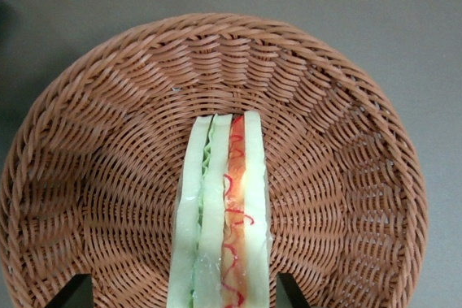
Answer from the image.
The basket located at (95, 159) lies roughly 5.5 in from the fingertips.
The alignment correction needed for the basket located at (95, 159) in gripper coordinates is 3.5 in left and 2.1 in up.
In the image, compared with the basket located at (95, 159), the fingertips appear lower.
